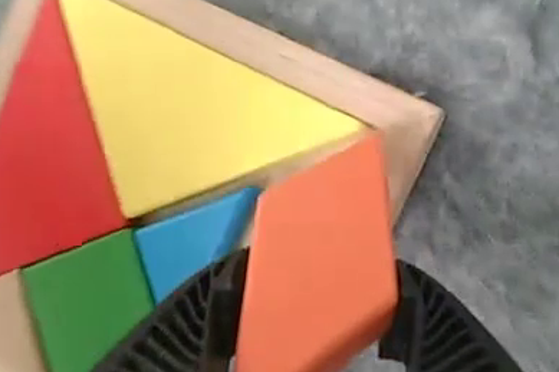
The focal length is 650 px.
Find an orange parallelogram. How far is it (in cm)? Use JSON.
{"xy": [308, 262], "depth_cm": 11.7}
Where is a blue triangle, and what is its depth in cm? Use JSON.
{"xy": [193, 242], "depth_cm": 16.5}
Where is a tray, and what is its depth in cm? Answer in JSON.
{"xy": [414, 138], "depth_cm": 15.0}
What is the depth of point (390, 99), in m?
0.15
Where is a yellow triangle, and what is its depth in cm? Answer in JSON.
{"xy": [183, 111], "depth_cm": 16.7}
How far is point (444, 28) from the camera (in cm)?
15.7
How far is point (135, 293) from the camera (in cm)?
16.9
